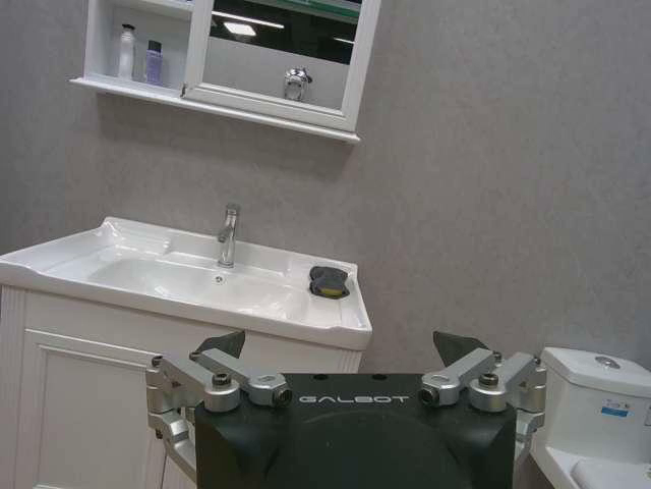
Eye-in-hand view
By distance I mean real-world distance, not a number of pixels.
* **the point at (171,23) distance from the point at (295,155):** 49 centimetres
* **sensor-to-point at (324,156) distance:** 116 centimetres
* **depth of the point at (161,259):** 112 centimetres
